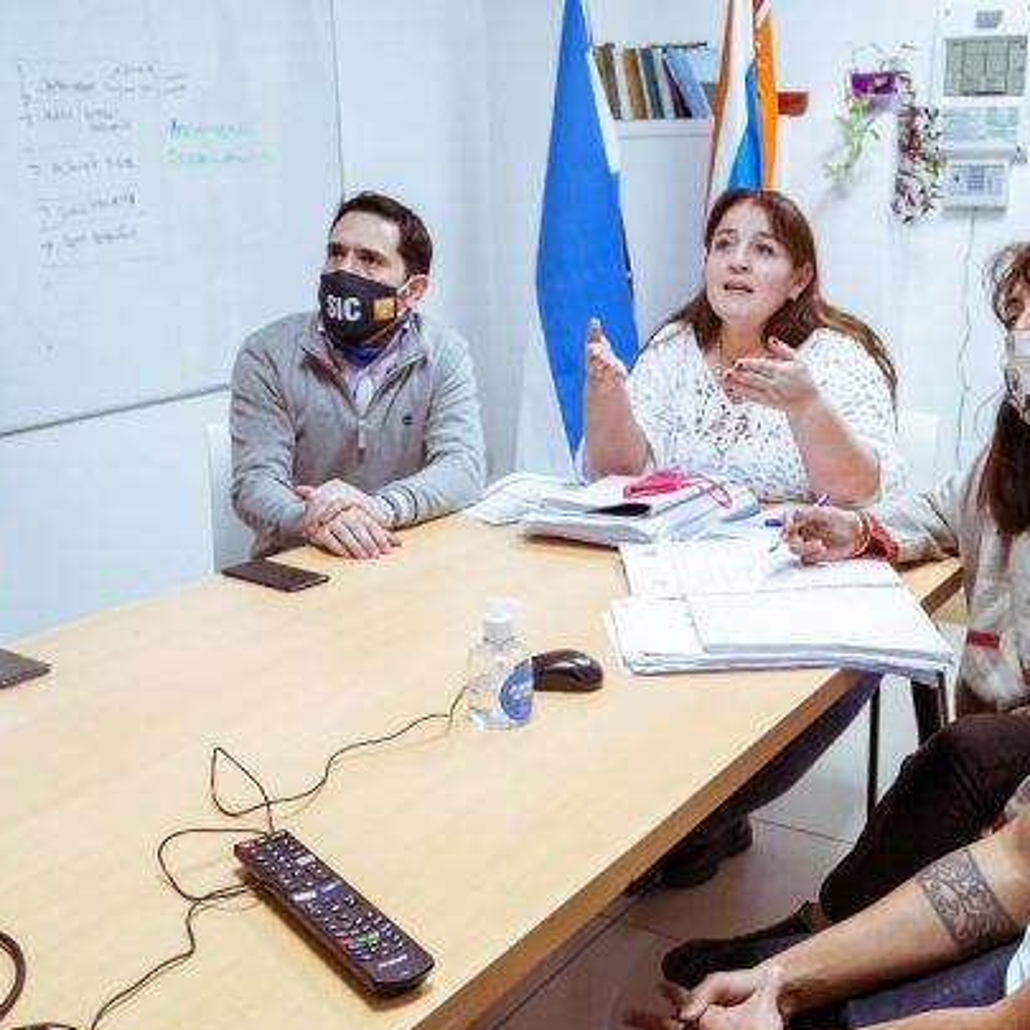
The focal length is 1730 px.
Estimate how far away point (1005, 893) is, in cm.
154.2
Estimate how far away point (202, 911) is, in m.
1.33
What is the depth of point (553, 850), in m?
1.41
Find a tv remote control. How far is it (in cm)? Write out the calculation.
Position in the image: (334, 914)
Endpoints: (242, 843), (415, 985)
Size in pixels = √((415 − 242)² + (985 − 843)²) = 224 px
True size ≈ 16.7 cm
Distance from the camera = focal length × true size / size in pixels = 1730 × 16.7 / 224 = 129.0 cm
